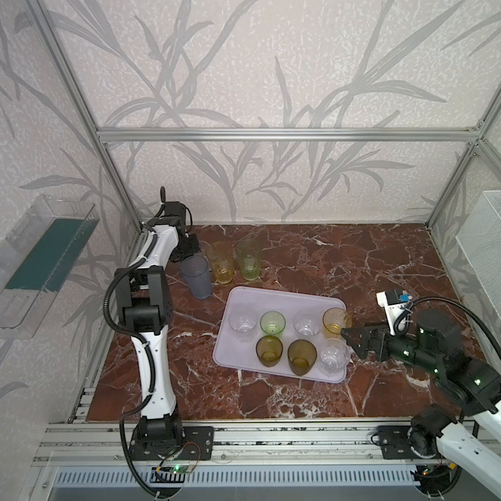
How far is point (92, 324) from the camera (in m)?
0.97
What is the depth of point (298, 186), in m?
1.16
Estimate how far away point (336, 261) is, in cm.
112.5
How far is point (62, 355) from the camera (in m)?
0.84
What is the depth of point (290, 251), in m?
1.15
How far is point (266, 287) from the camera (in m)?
1.05
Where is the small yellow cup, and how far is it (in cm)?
(332, 323), 92.9 cm
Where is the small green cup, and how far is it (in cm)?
(272, 322), 93.0 cm
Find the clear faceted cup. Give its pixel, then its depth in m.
(243, 322), 0.952 m
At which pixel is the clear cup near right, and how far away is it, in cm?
(307, 325), 95.5 cm
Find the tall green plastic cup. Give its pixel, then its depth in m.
(250, 260), 1.003 m
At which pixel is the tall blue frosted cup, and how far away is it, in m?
(198, 274), 0.915 m
